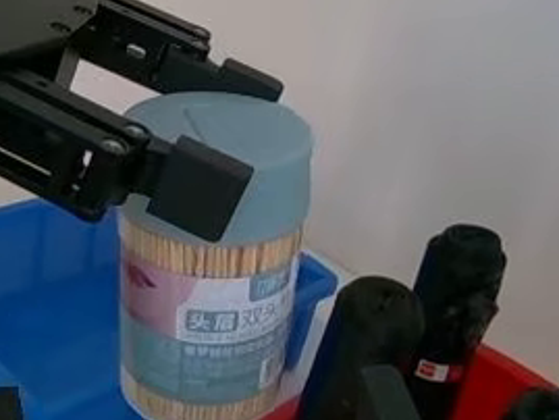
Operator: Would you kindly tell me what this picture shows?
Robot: The picture shows a black gripper at the lid of a container of thin wooden sticks, with a blue bin and some dark objects nearby.
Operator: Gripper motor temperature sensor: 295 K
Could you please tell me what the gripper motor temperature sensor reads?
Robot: The gripper motor temperature sensor reads 295 K.
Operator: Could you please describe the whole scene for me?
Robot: A black robotic gripper is positioned around the blue-grey lid of a clear cylindrical container filled with thin wooden sticks, which has a pink and blue-grey label with Chinese text. Behind it is a blue plastic bin, and to the right are dark, rounded objects near something red. The background is a plain, pale wall.
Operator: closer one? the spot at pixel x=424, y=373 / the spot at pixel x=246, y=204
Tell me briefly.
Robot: The spot at pixel x=246, y=204 is in front.
